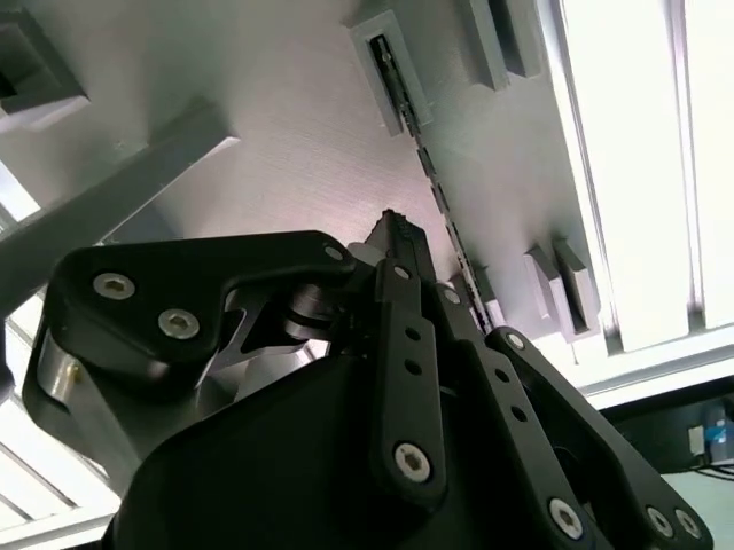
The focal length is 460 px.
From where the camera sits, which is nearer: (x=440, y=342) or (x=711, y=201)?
(x=440, y=342)

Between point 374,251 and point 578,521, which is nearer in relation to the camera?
point 578,521

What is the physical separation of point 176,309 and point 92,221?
1.28 inches

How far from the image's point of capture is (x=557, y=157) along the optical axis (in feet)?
0.576

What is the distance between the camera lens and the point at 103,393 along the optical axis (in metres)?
0.071

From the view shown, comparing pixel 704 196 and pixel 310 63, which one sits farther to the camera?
pixel 704 196

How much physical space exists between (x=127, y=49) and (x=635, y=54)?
18.1 centimetres

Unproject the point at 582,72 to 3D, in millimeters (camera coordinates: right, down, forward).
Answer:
(79, -73, 165)

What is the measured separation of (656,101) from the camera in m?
0.169

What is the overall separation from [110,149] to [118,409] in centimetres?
14.1

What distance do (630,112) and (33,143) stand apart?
0.231 meters

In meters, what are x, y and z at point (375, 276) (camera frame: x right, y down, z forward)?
(0.003, 0.001, 0.126)

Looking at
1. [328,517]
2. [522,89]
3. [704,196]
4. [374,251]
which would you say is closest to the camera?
[328,517]

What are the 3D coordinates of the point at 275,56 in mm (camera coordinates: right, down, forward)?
(-32, -76, 159)

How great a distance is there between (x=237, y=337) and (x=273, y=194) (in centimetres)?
9.6

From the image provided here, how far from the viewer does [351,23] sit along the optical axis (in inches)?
6.05

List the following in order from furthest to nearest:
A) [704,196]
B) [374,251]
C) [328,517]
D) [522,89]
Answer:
[704,196] > [522,89] > [374,251] > [328,517]

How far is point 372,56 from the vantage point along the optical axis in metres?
0.137

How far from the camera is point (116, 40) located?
0.518 ft

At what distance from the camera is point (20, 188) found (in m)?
0.190

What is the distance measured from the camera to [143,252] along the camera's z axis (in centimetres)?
8.7

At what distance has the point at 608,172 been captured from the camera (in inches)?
7.21
